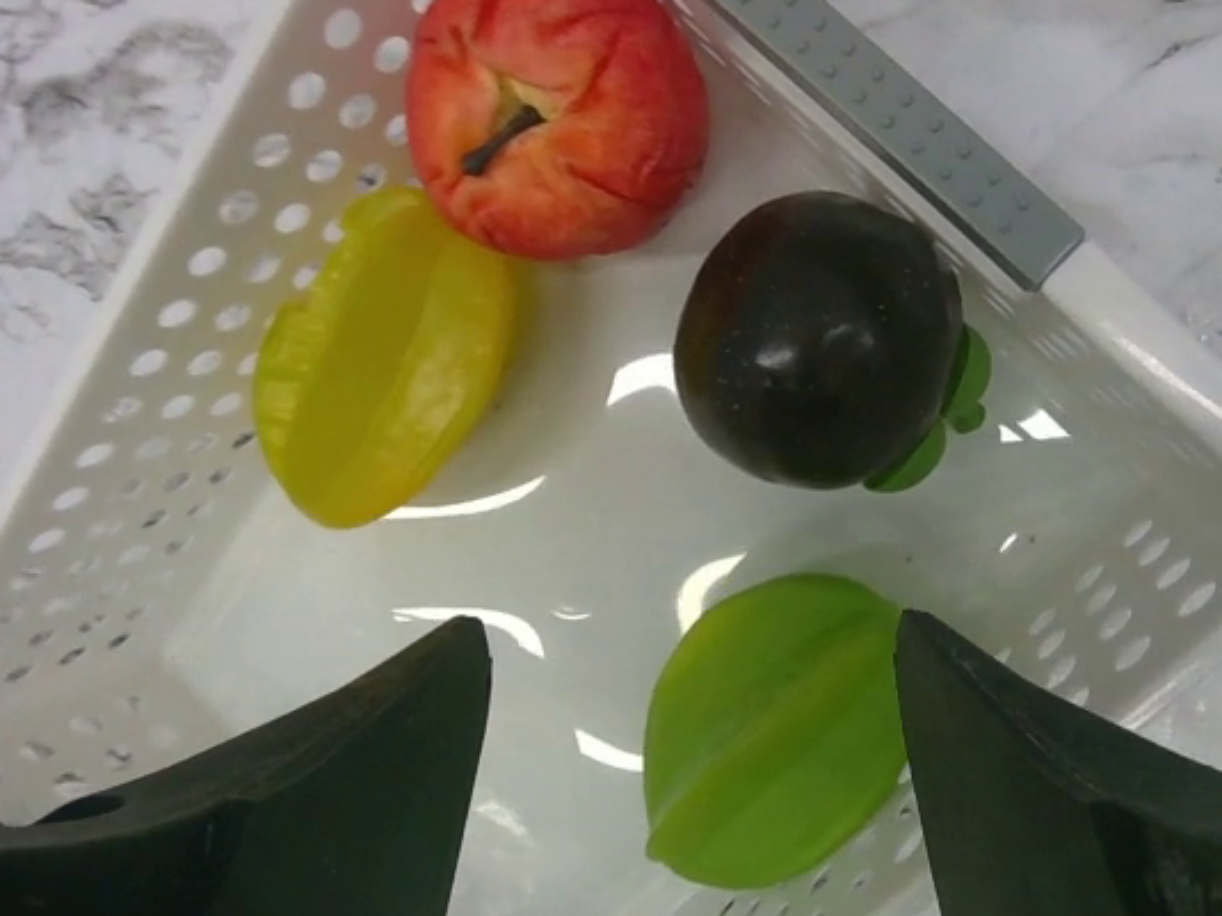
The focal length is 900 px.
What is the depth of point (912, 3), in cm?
21.7
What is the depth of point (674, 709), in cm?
22.2
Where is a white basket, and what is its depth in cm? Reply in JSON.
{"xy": [1134, 515], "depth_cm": 22.1}
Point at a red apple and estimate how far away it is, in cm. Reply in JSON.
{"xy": [553, 92], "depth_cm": 17.6}
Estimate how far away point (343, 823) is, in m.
0.092
